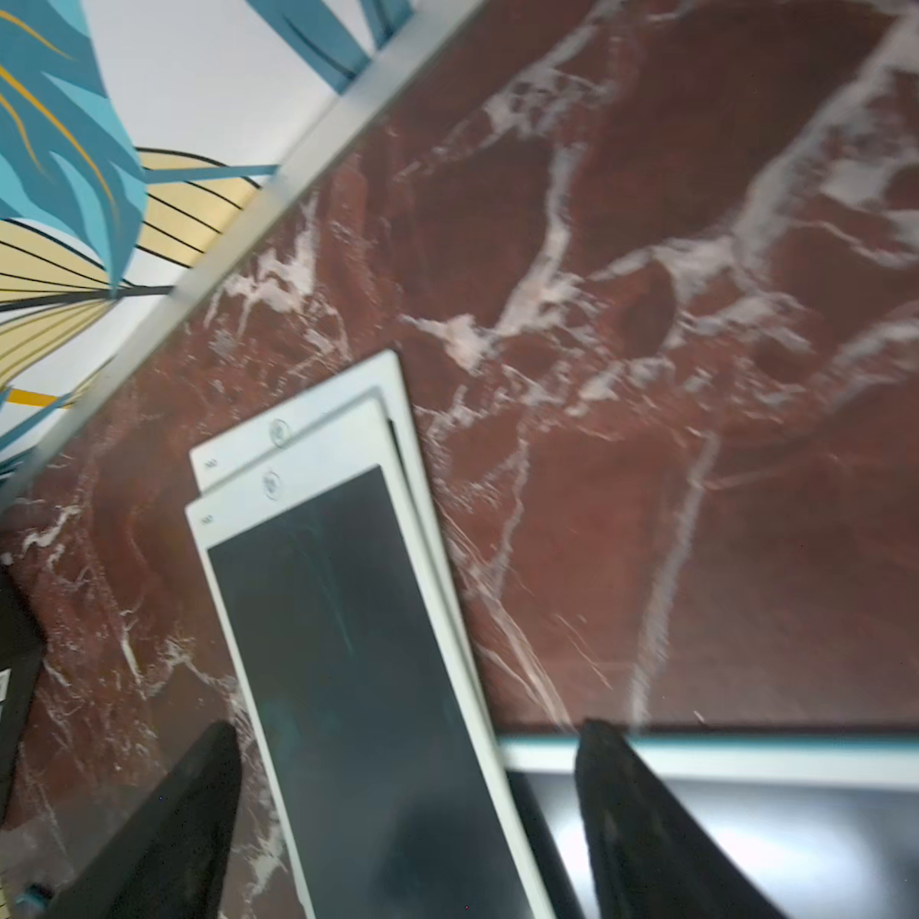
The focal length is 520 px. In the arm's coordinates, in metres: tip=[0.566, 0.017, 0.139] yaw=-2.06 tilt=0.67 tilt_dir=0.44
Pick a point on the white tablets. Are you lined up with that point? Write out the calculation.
White tablets: at (357, 636)
Where the gripper would land if lowered straight down: (577, 572)
Error right in the picture ≈ -0.102 m
Error up in the picture ≈ -0.046 m
Picture right, in the arm's axes = (cos(yaw), sin(yaw)) = (cos(-2.06), sin(-2.06)) = (-0.470, -0.883)
Picture up, in the arm's axes = (-sin(yaw), cos(yaw)) = (0.883, -0.470)
Move = error right × picture right + error up × picture up = -0.102 × (-0.470, -0.883) + (-0.046) × (0.883, -0.470) = (0.007, 0.112) m
New position = tip + move = (0.566, 0.017) + (0.007, 0.112) = (0.573, 0.129) m
Length of the move = √(0.007² + 0.112²) = 0.112 m
Lined up (within 0.02 m)? 0.112 ≥ 0.02, so no
